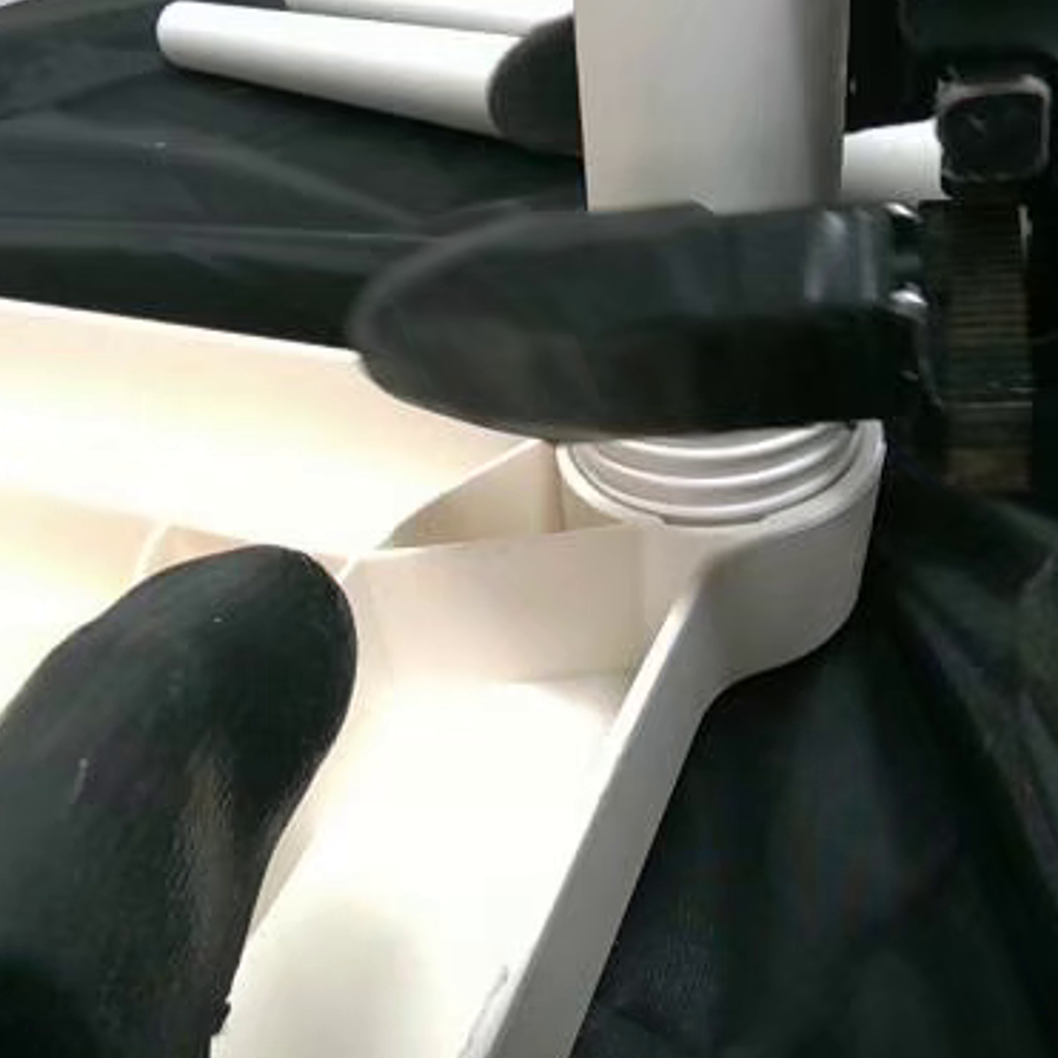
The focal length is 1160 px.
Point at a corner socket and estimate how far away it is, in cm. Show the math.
Location: (734, 514)
Endpoints: (570, 490), (849, 469)
Size in the image = √((849 - 570)² + (490 - 469)²) = 280 px
Physical size ≈ 4.5 cm
Distance from the camera = focal length × physical size / size in the image = 1160 × 4.5 / 280 = 18.6 cm
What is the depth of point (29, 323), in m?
0.25
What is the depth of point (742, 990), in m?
0.16
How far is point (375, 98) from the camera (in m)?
0.39
